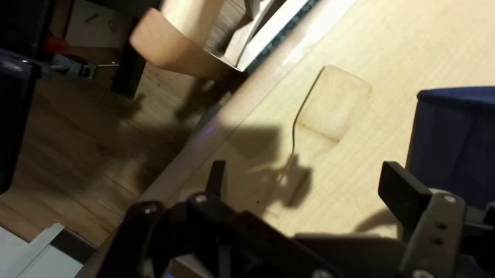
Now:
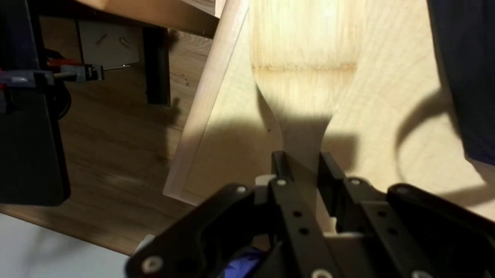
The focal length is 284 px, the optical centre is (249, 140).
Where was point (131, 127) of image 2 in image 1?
[81, 107]
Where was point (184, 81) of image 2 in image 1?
[156, 81]
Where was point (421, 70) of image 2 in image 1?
hidden
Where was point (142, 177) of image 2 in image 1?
[74, 160]
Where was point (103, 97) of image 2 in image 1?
hidden
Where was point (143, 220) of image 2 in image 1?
[57, 206]
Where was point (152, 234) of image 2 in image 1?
[62, 224]
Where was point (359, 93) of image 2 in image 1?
[336, 189]
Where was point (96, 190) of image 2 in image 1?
hidden
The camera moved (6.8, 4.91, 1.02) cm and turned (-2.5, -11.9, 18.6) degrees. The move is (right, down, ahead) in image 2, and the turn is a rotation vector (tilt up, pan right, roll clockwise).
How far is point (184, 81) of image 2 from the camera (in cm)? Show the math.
Same point in image 1: (156, 81)
Lens distortion: small
Corrected for the turn = (156, 81) rotated by (2.5, 11.9, -18.6) degrees = (202, 94)
Disparity in x = 202 - 184 = 18 px
Pixels from centre = 202 - 249 = -47 px
Depth = (focal length * move right - pixels from centre * move ahead) / disparity = (284 * 6.8 - (-47) * 1.02) / 18 = (1931.2 - (-47.94)) / 18 = 1979.14 / 18 = 110.0 cm
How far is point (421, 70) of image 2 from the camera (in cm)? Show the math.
Same point in image 1: hidden, so can't triangulate
Estimated depth: about 30.3 cm
